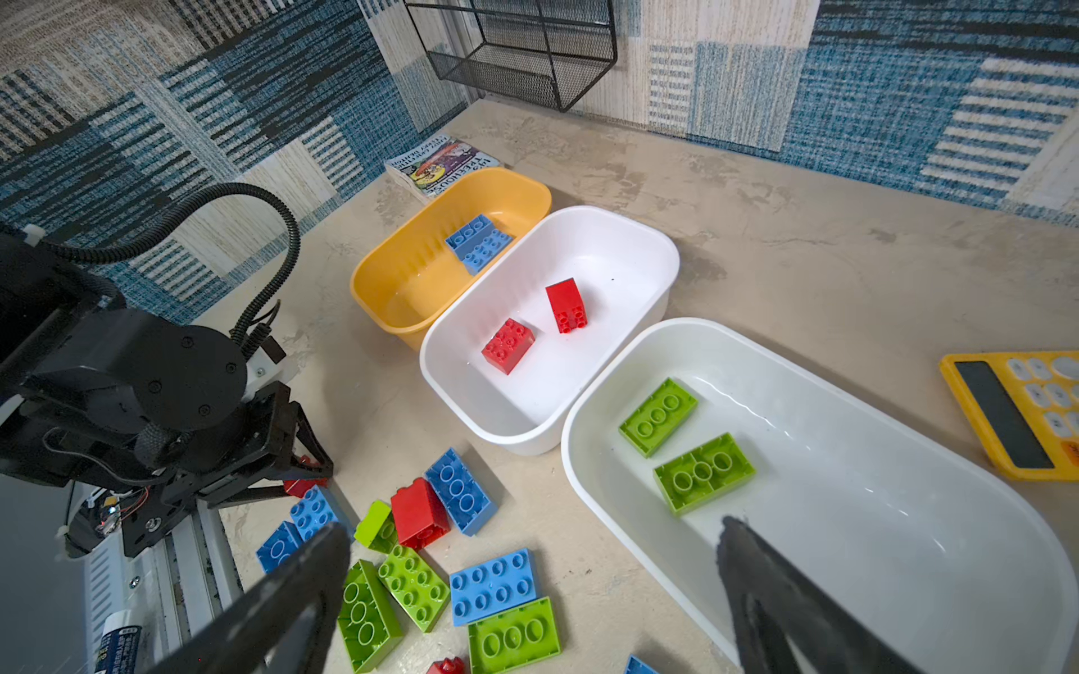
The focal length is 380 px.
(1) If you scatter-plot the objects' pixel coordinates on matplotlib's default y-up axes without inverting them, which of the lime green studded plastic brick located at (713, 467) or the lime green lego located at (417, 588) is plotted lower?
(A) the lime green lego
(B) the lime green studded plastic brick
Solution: B
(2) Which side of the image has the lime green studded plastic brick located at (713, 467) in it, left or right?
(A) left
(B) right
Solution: B
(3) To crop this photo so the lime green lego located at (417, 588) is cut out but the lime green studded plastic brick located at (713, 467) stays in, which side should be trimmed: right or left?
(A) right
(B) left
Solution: B
